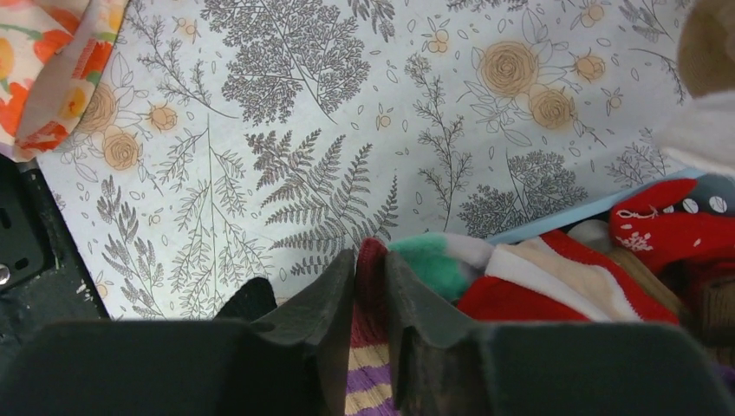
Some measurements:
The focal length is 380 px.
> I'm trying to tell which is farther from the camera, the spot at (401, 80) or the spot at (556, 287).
the spot at (401, 80)
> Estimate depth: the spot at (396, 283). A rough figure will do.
about 104 mm
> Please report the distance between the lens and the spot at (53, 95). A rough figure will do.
about 265 mm
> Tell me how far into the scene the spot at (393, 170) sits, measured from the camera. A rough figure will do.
about 262 mm
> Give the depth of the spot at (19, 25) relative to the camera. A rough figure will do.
about 227 mm
